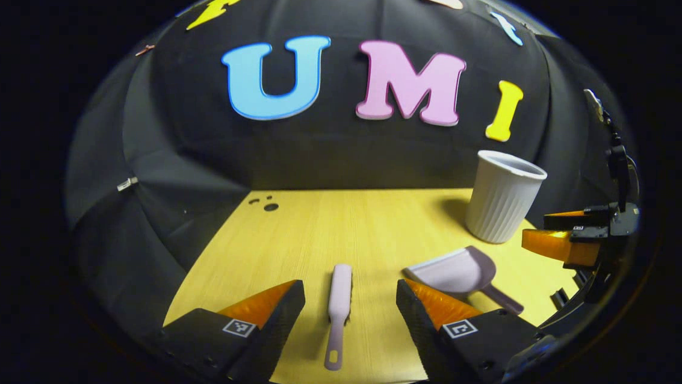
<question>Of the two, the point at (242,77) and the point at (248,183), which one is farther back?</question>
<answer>the point at (248,183)</answer>
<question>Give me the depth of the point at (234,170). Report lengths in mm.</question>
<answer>approximately 661 mm</answer>
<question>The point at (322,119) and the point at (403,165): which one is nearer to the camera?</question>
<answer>the point at (322,119)</answer>
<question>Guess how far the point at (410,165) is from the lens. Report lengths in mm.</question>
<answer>approximately 651 mm</answer>
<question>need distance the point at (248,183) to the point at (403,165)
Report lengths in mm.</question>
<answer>approximately 597 mm</answer>
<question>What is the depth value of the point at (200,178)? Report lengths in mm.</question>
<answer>approximately 635 mm</answer>
